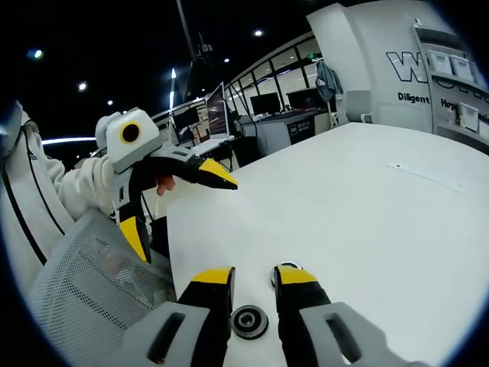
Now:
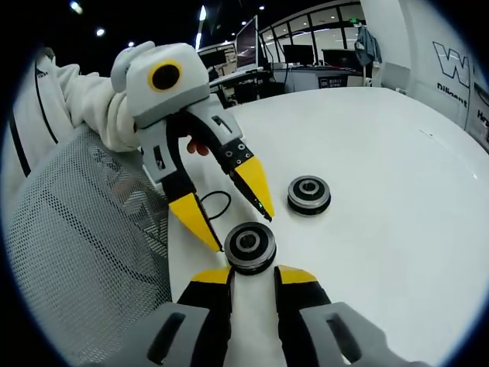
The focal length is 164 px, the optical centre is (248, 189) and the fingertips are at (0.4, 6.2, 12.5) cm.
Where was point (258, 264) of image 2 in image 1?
[255, 334]
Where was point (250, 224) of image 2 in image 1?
[246, 307]
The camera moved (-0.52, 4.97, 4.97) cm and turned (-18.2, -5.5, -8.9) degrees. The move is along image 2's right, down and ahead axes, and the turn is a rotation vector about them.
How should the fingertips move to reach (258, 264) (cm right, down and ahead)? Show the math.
Match in image 1: (255, 334)
Lens distortion: too large to triangulate
Depth by eye ≈ 11.2 cm
Right of the camera ≈ 0.7 cm
Down from the camera ≈ 5.5 cm
From the fingertips = (right, down, depth) - fingertips = (0.7, 5.5, 11.2) - (0.4, 6.2, 12.5) = (0.3, -0.7, -1.3) cm
Would the fingertips close on that exact spot? yes
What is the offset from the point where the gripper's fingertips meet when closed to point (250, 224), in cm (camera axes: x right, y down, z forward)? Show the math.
Match in image 1: (246, 307)
Lens distortion: too large to triangulate
Depth by eye ≈ 13.9 cm
Right of the camera = (x - centre x) × depth / focal length = (250 - 248) × 13.9 / 164 = 0.2 cm
Down from the camera = (y - centre y) × depth / focal length = (224 - 189) × 13.9 / 164 = 3.0 cm
From the fingertips = (right, down, depth) - fingertips = (0.2, 3.0, 13.9) - (0.4, 6.2, 12.5) = (-0.2, -3.2, 1.4) cm
Would the fingertips close on that exact spot? no
